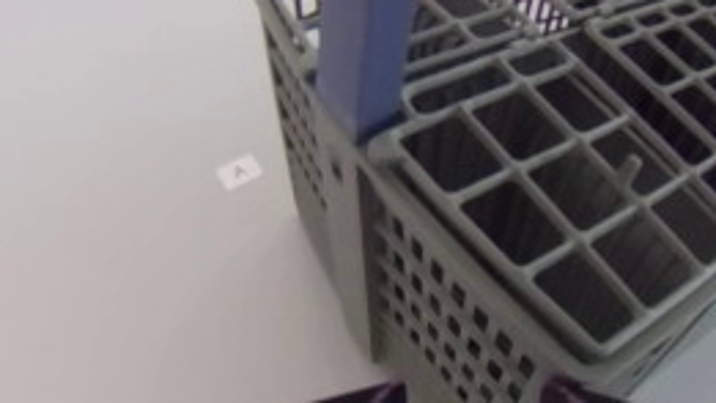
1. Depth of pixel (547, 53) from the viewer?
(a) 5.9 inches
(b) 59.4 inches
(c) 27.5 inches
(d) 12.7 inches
(a) 5.9 inches
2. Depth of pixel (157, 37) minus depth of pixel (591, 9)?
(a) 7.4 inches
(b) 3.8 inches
(a) 7.4 inches
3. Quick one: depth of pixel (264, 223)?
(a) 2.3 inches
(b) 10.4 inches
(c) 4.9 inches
(b) 10.4 inches
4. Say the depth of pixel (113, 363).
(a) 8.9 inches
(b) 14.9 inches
(a) 8.9 inches
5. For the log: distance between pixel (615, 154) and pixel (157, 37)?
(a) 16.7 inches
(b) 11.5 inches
(b) 11.5 inches
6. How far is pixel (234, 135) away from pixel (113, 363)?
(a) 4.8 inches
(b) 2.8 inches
(a) 4.8 inches
